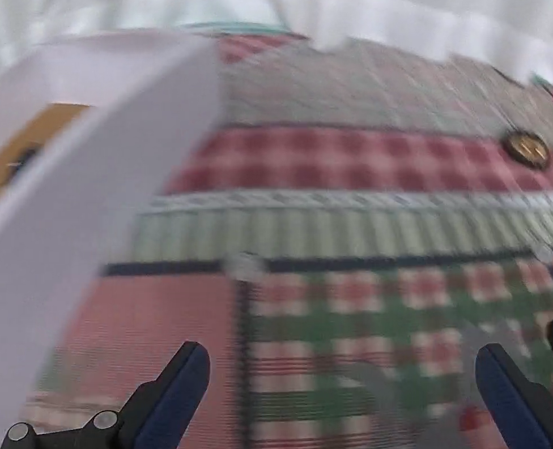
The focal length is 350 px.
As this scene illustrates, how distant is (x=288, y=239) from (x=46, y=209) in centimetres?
16.5

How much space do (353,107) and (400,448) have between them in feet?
1.087

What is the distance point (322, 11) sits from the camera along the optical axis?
426mm

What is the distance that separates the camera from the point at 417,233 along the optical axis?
25.1cm

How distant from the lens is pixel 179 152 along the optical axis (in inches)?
11.61

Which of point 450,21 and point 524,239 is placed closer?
point 524,239

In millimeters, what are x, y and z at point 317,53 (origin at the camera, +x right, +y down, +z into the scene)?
(51, -252, 468)

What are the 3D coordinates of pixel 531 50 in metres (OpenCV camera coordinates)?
(0.394, -0.299, 0.404)

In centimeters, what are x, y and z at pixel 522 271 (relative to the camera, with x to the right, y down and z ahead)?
(19.0, 3.5, 22.2)

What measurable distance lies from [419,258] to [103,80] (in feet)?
1.278

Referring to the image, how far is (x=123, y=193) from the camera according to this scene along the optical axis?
0.785ft

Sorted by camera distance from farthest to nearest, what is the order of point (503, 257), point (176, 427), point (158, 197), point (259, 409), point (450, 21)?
point (450, 21), point (158, 197), point (503, 257), point (259, 409), point (176, 427)

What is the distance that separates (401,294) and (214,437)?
14.8 cm

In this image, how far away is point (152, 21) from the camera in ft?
1.699

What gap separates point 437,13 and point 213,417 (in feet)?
1.849

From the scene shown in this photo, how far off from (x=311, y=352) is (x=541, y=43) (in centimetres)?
57.8

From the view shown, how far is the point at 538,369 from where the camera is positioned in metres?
0.171

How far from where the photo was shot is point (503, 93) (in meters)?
0.421

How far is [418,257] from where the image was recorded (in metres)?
0.236

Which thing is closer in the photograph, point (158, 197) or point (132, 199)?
point (132, 199)

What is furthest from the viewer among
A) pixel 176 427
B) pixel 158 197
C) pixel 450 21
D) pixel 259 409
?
pixel 450 21

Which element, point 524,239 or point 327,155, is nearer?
point 524,239

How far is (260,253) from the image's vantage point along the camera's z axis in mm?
243
